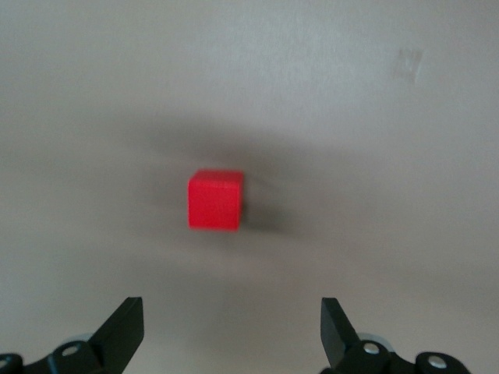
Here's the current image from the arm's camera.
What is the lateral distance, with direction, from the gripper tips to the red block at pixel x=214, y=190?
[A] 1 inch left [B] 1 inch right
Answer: A
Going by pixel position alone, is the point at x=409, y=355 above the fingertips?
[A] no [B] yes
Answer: A
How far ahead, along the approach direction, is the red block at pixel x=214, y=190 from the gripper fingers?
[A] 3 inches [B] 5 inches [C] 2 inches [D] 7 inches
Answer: B
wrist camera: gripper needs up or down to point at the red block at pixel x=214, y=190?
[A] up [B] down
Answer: A
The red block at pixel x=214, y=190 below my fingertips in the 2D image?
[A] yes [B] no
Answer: B
